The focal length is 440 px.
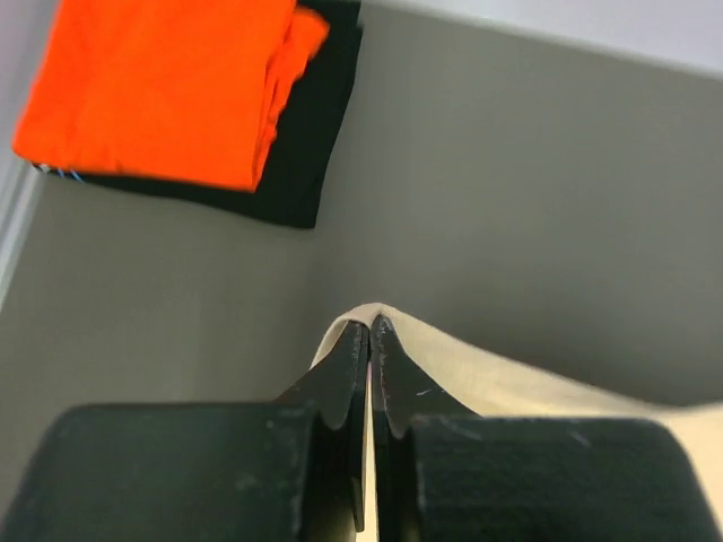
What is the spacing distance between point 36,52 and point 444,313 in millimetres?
469

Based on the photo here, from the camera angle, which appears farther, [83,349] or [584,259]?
[584,259]

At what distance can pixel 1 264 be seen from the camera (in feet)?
1.269

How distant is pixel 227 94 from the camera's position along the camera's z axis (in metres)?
0.368

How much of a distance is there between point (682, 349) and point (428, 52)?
1.262 ft

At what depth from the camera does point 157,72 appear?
37.5 cm

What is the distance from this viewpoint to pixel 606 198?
0.438 metres

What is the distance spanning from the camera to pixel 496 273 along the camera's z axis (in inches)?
16.36

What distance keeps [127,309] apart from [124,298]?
0.034 feet

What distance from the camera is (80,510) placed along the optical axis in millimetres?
30

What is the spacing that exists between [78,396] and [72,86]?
26.5 cm

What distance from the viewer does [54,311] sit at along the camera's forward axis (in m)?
0.382

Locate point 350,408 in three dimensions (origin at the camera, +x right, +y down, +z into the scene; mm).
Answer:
(-3, 24, 77)

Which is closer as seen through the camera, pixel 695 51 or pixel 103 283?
pixel 103 283

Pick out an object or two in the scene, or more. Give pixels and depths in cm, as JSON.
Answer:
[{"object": "folded black t-shirt", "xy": [299, 169], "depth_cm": 39.5}, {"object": "folded orange t-shirt", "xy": [159, 85], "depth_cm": 37.3}]

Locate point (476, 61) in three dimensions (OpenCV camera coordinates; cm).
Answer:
(11.3, -21.9, 45.6)

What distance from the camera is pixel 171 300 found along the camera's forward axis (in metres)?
0.390
